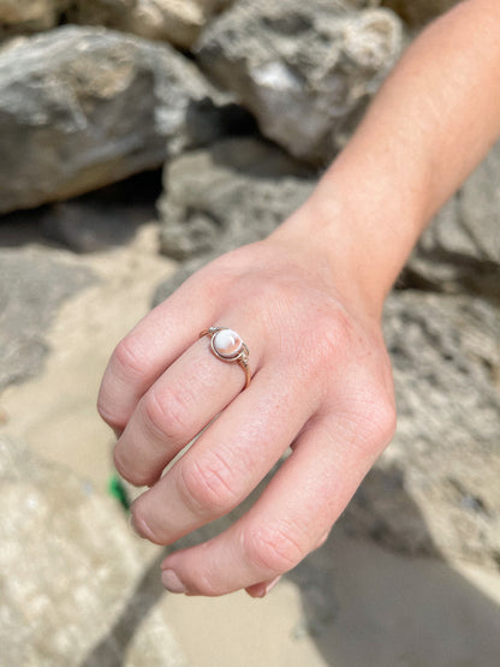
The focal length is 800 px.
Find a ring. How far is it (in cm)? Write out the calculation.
Location: (228, 347)
Edges: (210, 327), (250, 379)
Size in the image = √((250 - 210)² + (379 - 327)²) = 66 px
Physical size ≈ 1.9 cm
Distance = focal length · physical size / size in the image = 800 · 1.9 / 66 = 23.0 cm
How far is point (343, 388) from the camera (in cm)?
24.6
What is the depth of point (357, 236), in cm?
29.6
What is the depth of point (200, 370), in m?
0.236
